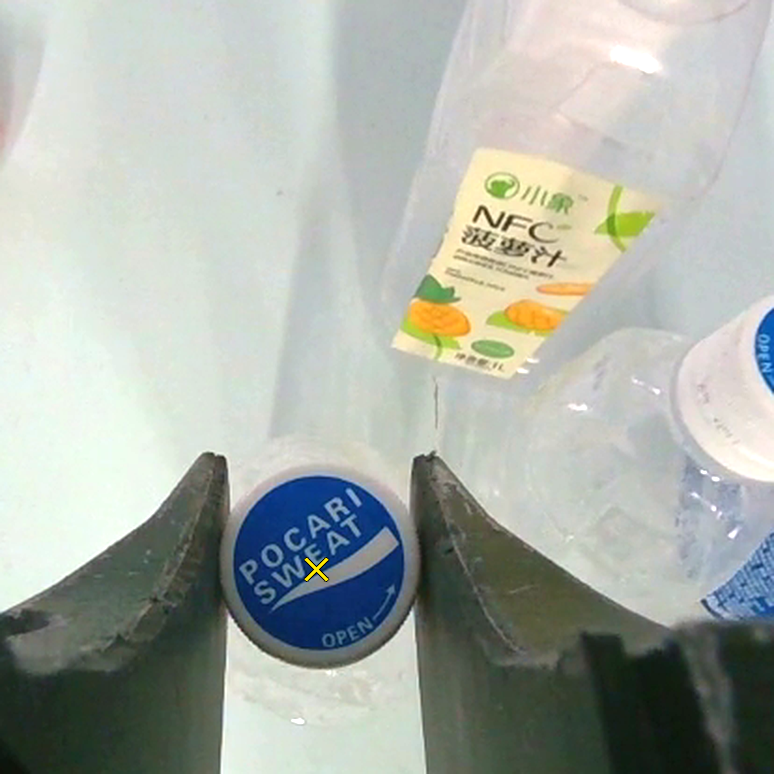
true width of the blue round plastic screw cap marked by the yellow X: 2.6 cm
